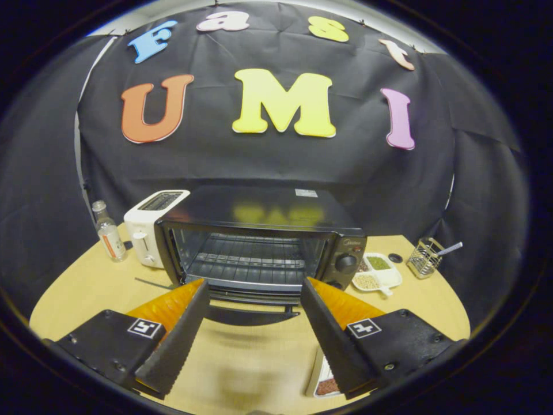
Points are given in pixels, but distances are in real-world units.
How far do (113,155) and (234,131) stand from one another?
500 mm

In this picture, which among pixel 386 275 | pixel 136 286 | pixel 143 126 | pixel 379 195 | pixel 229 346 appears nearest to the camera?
pixel 229 346

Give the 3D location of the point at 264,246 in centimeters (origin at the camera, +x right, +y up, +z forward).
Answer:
(-2.8, -10.8, 44.1)

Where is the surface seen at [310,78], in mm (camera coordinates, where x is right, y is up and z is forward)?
(140, 539, 502)

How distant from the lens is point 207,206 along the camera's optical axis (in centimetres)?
31.1

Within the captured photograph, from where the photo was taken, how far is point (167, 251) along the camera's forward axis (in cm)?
26.5

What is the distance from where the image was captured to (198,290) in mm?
118

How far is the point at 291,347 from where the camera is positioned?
0.221m

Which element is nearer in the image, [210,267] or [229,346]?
[229,346]

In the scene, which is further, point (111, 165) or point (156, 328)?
point (111, 165)

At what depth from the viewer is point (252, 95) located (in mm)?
513

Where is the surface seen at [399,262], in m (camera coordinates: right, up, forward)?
(0.378, -0.185, 0.443)

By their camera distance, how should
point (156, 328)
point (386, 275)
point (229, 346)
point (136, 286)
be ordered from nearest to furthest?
point (156, 328) < point (229, 346) < point (136, 286) < point (386, 275)

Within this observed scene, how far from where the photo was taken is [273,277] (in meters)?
0.340

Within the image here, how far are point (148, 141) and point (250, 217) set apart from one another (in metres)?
0.543

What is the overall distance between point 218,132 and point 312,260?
515 millimetres

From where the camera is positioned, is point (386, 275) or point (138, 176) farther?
point (138, 176)

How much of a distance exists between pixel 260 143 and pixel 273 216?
38.3 centimetres

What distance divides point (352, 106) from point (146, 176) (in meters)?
0.808

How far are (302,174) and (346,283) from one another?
431mm

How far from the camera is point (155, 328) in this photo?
2.16 inches

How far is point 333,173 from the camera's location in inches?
24.42

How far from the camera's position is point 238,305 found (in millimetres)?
314
